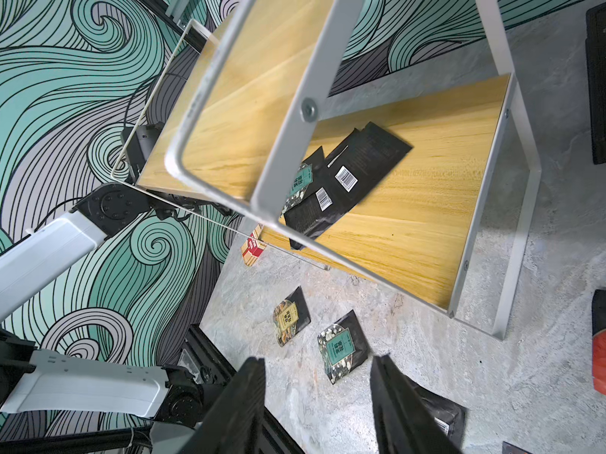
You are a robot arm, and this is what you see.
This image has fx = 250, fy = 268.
* **distance camera to pixel x=227, y=47:** 7.0 centimetres
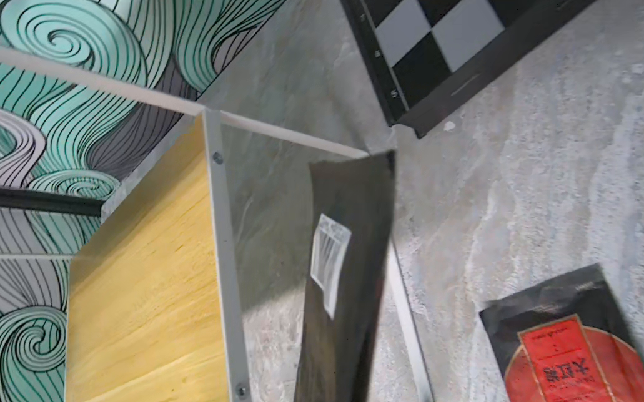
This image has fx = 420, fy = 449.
* **distance camera to pixel x=589, y=127:** 25.5 centimetres
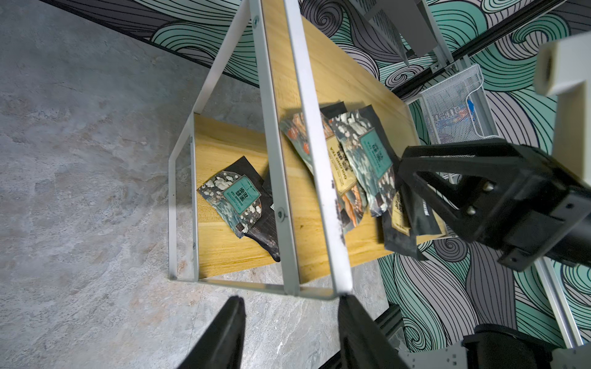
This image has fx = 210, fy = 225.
* **distance camera to pixel x=303, y=169:** 12.8 centimetres
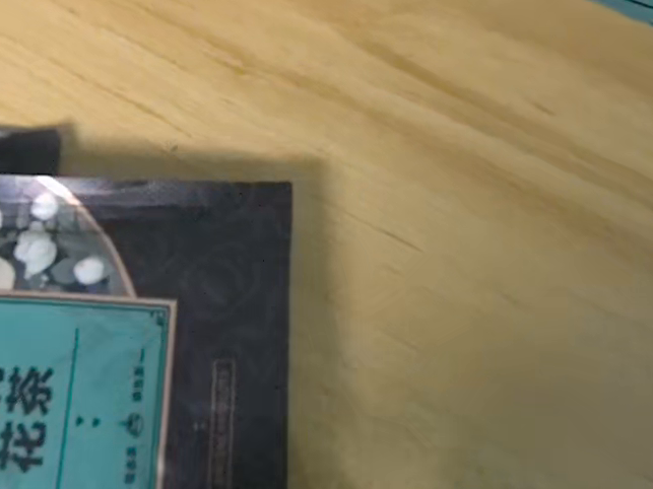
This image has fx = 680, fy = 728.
* **distance camera to pixel x=502, y=457:** 11.9 centimetres
